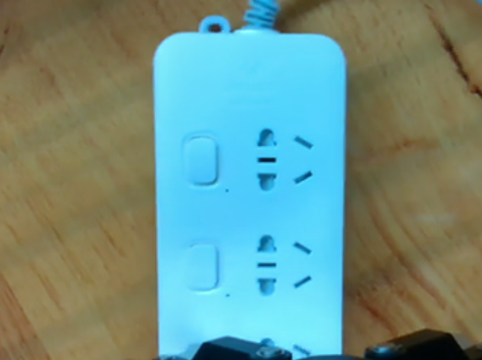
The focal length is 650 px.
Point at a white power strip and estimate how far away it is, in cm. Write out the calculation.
Pixel: (248, 84)
Edges: (157, 187), (343, 187)
Apparent size = 343 - 157 = 186 px
Physical size ~ 7.3 cm
Distance from the camera = focal length * physical size / apparent size = 650 * 7.3 / 186 = 25.5 cm
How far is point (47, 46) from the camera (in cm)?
27.7
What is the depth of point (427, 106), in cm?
28.4
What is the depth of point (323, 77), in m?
0.252
